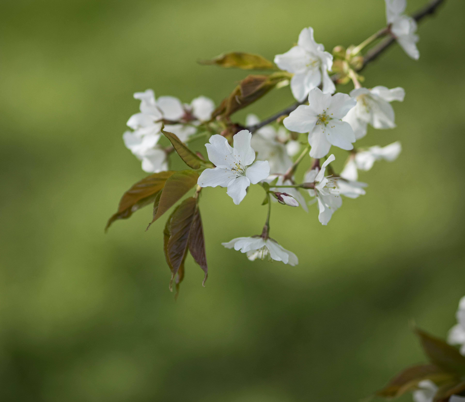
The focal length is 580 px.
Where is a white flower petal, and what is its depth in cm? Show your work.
Pixel: (293, 60)
Edges: (275, 62), (308, 58)
Size in pixels = √((308 - 275)² + (62 - 58)²) = 33 px
True size ≈ 1.4 cm
Distance from the camera = focal length × true size / size in pixels = 580 × 1.4 / 33 = 24.6 cm
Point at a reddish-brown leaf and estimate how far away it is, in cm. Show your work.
Pixel: (198, 243)
Edges: (197, 205), (203, 285)
Size in pixels = √((203 - 197)² + (285 - 205)²) = 80 px
True size ≈ 3.1 cm
Distance from the camera = focal length × true size / size in pixels = 580 × 3.1 / 80 = 22.5 cm
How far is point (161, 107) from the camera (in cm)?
27.4
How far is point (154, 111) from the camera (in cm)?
26.4
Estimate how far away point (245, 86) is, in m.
0.248
